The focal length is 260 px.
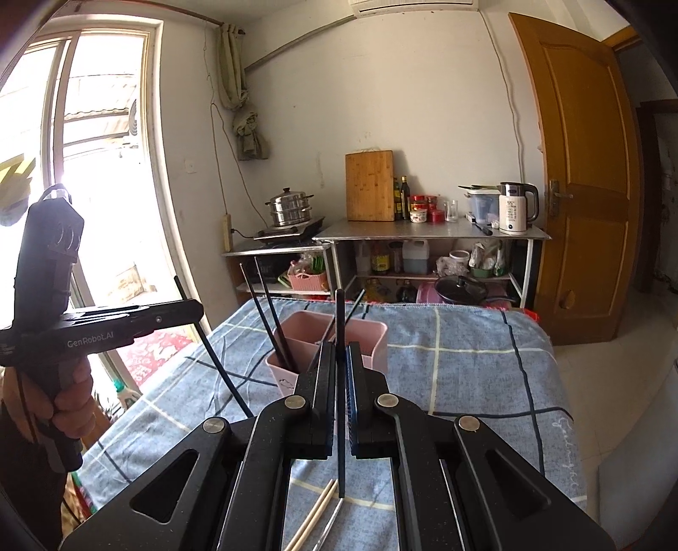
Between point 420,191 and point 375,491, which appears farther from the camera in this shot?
point 420,191

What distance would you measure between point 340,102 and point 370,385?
1750 mm

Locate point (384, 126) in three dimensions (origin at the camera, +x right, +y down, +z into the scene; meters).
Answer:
(0.284, -0.956, 1.359)

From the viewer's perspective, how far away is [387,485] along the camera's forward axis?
0.769 ft

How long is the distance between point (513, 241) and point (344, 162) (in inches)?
45.82

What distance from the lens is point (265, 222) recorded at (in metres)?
1.85

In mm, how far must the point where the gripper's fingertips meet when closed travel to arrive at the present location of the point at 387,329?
190

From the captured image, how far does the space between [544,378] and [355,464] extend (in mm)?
329

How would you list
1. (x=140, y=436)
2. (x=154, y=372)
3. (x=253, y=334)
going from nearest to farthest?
(x=140, y=436) → (x=253, y=334) → (x=154, y=372)

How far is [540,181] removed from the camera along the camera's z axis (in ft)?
3.72

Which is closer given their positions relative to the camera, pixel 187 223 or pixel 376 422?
pixel 376 422

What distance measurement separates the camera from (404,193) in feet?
4.74

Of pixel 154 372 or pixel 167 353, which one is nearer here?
pixel 154 372

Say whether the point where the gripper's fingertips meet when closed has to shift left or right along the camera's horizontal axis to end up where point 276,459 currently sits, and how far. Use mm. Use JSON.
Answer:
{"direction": "left", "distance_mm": 16}

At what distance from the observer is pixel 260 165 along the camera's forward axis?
1.71m

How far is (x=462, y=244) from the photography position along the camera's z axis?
1477mm

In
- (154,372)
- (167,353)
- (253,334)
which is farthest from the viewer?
(167,353)

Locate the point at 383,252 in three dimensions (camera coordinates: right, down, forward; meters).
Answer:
(0.279, -0.195, 1.562)

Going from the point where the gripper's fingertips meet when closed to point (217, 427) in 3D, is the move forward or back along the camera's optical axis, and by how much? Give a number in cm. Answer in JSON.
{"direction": "back", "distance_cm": 6.6}

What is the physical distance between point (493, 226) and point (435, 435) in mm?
1292

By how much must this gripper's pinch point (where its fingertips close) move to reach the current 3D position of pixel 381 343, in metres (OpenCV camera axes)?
(0.050, 0.031, 0.165)

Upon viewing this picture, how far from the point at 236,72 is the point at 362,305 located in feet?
5.71

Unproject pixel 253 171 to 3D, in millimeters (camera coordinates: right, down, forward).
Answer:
(-609, -820, 1697)

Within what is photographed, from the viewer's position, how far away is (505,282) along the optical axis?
1.33 metres

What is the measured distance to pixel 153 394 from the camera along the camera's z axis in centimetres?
40.5

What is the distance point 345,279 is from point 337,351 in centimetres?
136.7

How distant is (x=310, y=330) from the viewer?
1.252ft
